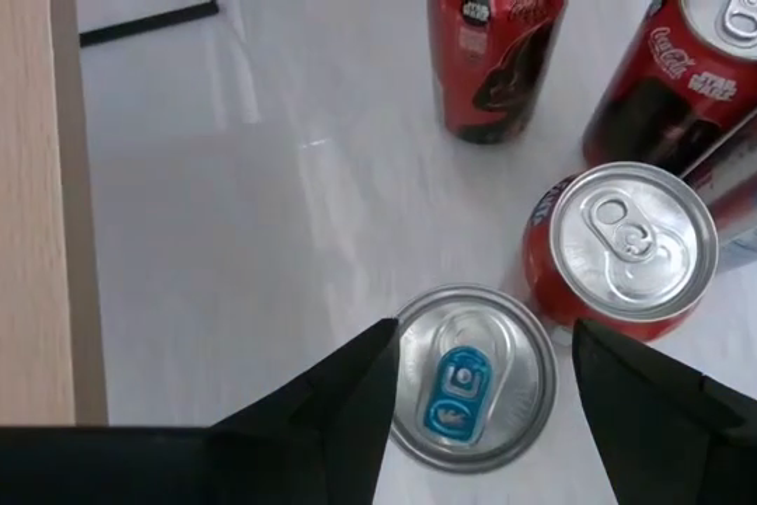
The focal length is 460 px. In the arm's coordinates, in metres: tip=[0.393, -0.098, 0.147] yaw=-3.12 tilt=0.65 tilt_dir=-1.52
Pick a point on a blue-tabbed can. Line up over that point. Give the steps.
Blue-tabbed can: at (467, 378)
Spot straight below the gripper: (479, 344)
Offset right in the picture ≈ -0.003 m
Offset up in the picture ≈ -0.009 m
Picture right, in the arm's axes = (cos(yaw), sin(yaw)) = (cos(-3.12), sin(-3.12)) = (-1.000, -0.022)
Picture up, in the arm's axes = (-sin(yaw), cos(yaw)) = (0.022, -1.000)
Move = offset right · picture right + offset up · picture up = -0.003 · (-1.000, -0.022) + (-0.009) · (0.022, -1.000) = (0.003, 0.009) m
Target = tip + move = (0.393, -0.098) + (0.003, 0.009) = (0.396, -0.089) m
Distance to move = √(0.003² + 0.009²) = 0.009 m
Lined up before moving (within 0.02 m)? 0.009 < 0.02, so yes
